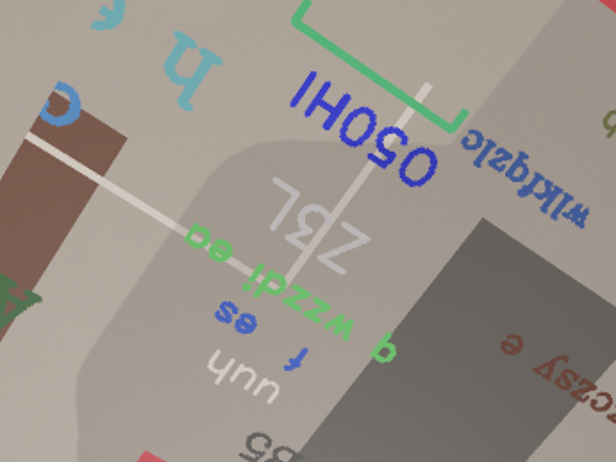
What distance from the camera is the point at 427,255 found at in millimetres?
128

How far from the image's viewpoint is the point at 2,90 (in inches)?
4.77

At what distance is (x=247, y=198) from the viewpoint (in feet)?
0.412

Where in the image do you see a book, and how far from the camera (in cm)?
(331, 332), 13.2 cm

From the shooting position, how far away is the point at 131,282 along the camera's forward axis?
0.129 m

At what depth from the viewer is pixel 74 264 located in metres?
0.128

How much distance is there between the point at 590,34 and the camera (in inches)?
4.70

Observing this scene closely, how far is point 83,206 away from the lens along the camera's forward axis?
0.126 meters
